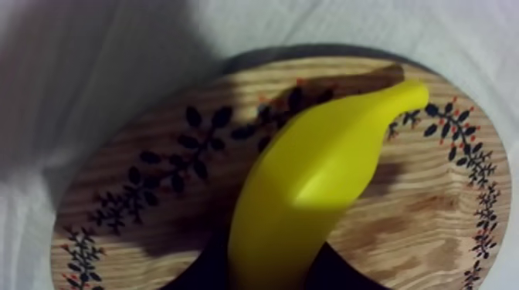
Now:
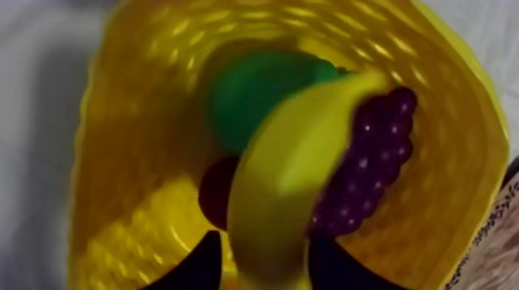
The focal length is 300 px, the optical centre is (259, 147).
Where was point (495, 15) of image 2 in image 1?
out of view
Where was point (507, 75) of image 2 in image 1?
out of view
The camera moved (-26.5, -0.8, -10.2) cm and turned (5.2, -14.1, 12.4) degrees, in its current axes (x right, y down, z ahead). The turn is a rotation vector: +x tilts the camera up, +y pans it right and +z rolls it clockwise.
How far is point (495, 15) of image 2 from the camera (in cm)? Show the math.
In image 1: out of view, so can't triangulate
Estimated depth ~ 18.8 cm
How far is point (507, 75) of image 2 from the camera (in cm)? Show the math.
In image 1: out of view, so can't triangulate
Estimated depth ~ 20.2 cm
